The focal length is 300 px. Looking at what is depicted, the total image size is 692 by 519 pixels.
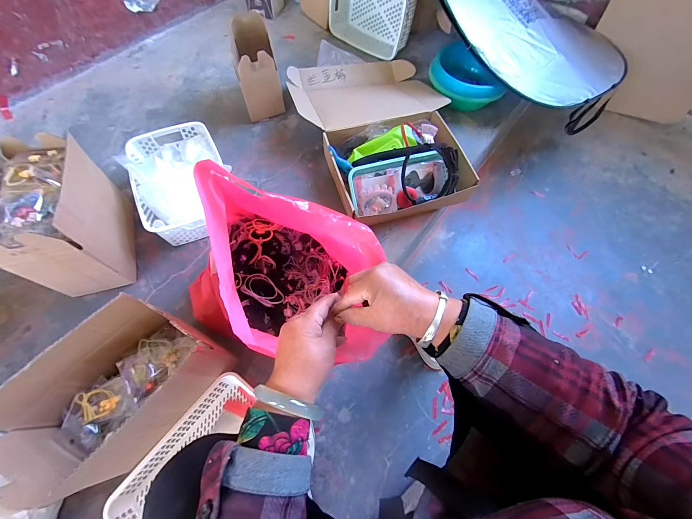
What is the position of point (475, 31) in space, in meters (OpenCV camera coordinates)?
(0.386, -0.677, 0.880)

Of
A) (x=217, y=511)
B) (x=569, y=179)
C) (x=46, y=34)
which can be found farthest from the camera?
(x=569, y=179)

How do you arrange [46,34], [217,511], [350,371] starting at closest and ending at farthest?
[217,511]
[350,371]
[46,34]

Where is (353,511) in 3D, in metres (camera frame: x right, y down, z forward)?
(0.016, 0.556, 0.652)

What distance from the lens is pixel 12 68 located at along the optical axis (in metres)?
0.847

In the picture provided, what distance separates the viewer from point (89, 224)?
0.533 meters

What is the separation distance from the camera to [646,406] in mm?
262

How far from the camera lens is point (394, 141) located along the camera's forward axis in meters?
0.770

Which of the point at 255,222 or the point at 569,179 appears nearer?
the point at 255,222

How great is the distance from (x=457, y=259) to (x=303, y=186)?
527 mm

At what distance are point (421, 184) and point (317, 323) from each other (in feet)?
1.792

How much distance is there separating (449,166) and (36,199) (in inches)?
32.13

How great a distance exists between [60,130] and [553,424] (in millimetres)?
1289

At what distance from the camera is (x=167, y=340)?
20.41 inches

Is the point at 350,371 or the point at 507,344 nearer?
the point at 507,344

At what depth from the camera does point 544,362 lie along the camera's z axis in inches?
10.82

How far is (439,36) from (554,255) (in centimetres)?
93.8

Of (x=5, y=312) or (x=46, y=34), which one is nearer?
(x=5, y=312)

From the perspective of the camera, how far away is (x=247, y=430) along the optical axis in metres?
0.277

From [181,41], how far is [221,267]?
1.154m

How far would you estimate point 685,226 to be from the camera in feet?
3.348

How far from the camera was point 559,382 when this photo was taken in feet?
0.885

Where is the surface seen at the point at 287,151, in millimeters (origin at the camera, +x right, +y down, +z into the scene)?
(-169, -313, 854)
